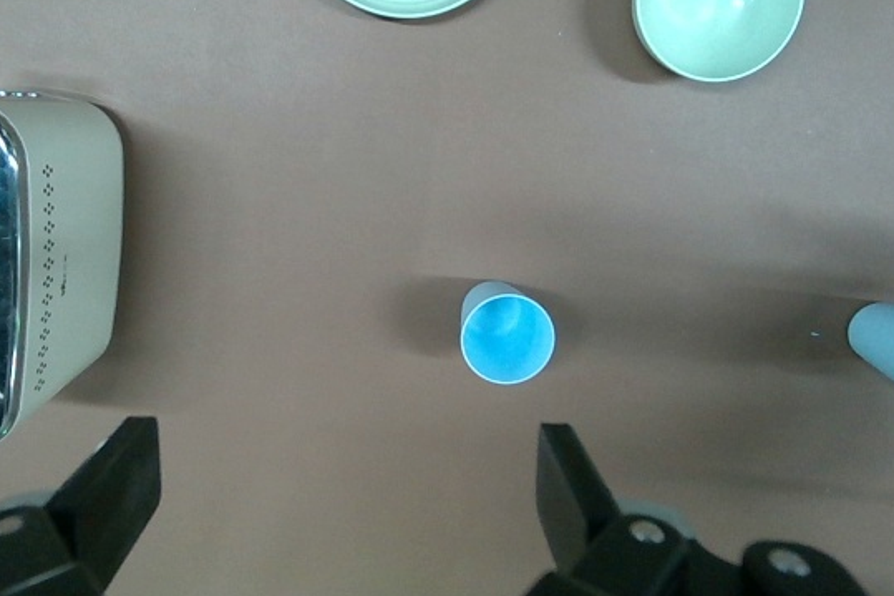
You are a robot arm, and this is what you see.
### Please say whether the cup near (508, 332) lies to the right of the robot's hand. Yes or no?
Yes

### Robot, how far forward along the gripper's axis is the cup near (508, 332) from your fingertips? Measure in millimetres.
418

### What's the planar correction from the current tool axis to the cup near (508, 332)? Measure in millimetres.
right by 118, down by 82

